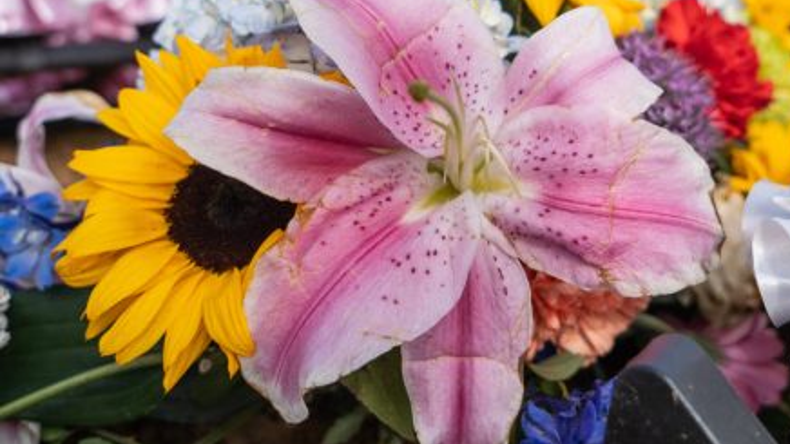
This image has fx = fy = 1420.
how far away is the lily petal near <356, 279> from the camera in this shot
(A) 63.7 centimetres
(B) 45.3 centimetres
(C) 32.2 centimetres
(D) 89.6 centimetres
B
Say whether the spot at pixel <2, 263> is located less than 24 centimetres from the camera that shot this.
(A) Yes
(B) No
B
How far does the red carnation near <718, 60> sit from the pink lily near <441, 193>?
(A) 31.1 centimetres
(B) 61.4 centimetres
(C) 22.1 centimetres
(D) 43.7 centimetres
C
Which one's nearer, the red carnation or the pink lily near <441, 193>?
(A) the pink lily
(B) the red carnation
A
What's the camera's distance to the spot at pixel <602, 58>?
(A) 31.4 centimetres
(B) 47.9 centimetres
B
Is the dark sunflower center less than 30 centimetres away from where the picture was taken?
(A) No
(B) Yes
A
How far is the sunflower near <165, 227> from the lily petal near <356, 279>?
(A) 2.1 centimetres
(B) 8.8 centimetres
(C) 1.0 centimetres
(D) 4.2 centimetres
B
